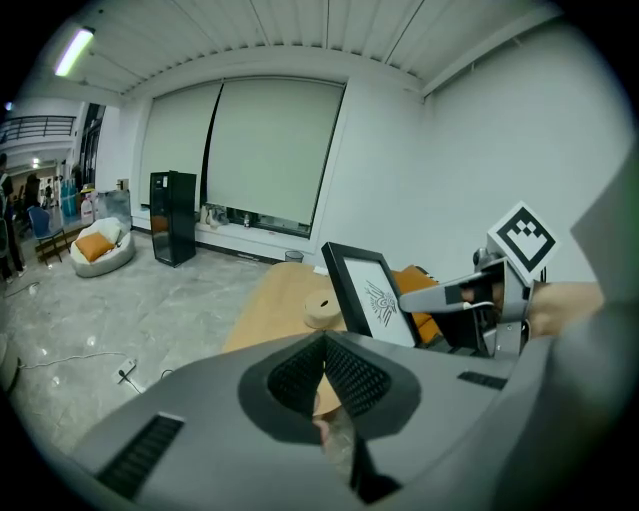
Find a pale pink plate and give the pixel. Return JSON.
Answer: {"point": null}
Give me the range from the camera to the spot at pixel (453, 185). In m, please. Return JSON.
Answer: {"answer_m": 1.28}
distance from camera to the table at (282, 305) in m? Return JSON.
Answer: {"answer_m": 0.72}
